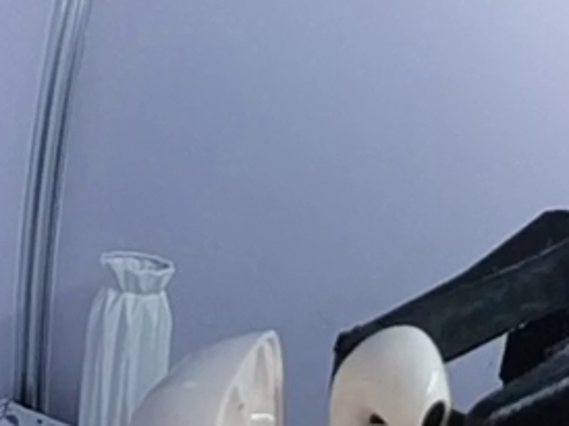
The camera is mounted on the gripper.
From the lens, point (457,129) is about 26.1 in away.
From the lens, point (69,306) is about 32.8 in away.
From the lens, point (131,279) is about 24.1 in away.
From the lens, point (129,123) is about 30.9 in away.
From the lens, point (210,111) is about 29.5 in away.
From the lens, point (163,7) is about 29.9 in away.
